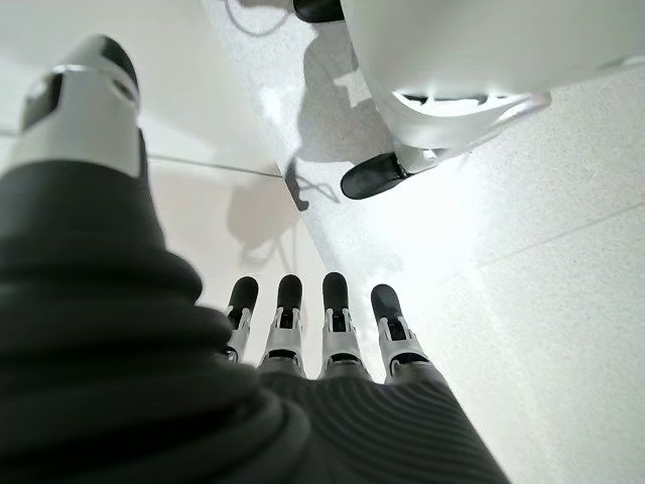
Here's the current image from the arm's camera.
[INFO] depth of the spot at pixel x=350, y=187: 21.6 inches
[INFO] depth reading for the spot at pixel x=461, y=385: 23.5 inches
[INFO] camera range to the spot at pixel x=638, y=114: 18.7 inches
